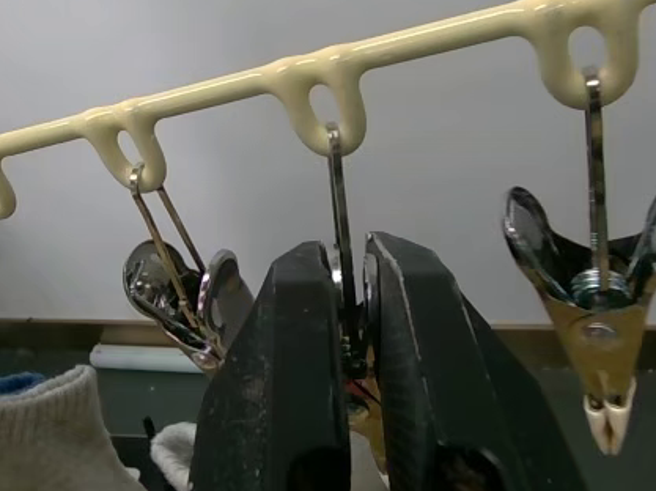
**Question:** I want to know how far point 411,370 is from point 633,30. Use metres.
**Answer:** 0.072 m.

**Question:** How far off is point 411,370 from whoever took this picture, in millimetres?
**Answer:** 73 mm.

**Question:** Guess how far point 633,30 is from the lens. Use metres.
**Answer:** 0.103 m.

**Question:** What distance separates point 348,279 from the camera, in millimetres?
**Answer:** 104 mm.

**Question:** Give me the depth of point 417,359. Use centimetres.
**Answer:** 7.2 cm.

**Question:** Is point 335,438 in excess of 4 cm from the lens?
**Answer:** Yes.

